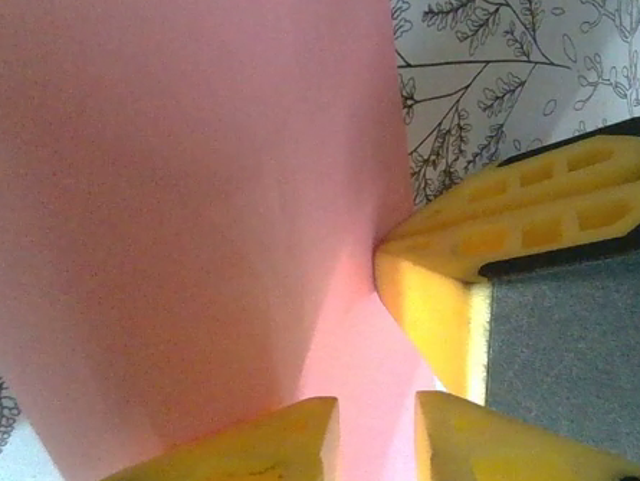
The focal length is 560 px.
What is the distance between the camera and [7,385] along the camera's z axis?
0.093m

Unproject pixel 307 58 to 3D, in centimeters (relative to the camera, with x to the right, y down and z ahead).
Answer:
(-0.2, -3.3, 10.2)

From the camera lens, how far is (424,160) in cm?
13.2

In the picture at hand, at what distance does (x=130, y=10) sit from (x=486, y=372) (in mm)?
87

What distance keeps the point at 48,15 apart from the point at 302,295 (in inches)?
2.72

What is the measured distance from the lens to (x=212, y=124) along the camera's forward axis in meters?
0.095

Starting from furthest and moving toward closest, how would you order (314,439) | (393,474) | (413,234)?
(393,474) > (413,234) > (314,439)

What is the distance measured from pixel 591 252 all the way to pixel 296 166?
0.055 metres

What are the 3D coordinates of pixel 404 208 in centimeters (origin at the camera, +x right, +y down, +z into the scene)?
(2.0, -0.8, 13.3)

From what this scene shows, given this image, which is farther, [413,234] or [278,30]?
[413,234]

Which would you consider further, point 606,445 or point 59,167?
point 606,445

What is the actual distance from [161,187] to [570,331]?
0.242 ft

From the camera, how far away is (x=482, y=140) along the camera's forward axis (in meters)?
0.142

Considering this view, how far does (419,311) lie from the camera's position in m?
0.118

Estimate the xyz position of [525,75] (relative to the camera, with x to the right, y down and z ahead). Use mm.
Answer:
(55, -44, 144)

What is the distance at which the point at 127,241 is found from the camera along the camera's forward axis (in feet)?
0.307

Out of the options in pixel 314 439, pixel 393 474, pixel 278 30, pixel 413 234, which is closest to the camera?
pixel 314 439

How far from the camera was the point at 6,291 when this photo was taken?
0.286 feet

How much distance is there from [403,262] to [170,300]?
4.7 cm

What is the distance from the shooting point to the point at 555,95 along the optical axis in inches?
6.09

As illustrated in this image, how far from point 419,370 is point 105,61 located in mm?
115

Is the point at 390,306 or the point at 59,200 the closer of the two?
the point at 59,200

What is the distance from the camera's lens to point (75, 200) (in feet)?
0.285
